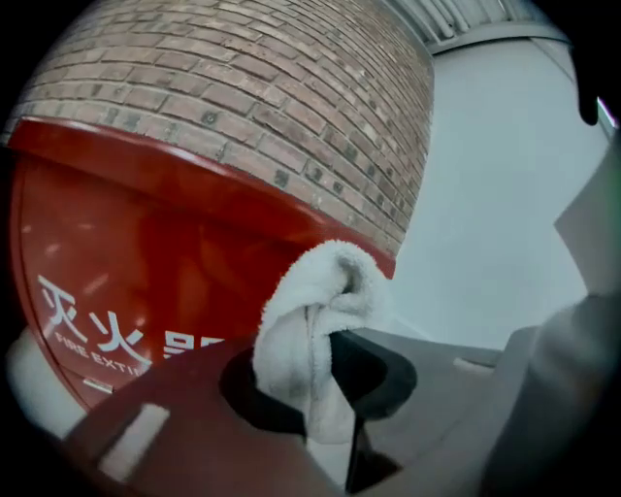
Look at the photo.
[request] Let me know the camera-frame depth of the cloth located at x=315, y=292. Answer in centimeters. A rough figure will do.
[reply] 9
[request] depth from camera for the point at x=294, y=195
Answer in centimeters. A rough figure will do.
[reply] 34
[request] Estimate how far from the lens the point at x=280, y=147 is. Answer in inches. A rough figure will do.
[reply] 11
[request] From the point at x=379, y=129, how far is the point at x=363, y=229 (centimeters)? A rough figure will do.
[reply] 37
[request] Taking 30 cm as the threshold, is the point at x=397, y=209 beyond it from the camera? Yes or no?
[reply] yes
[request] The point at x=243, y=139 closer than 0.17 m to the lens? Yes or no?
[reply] no
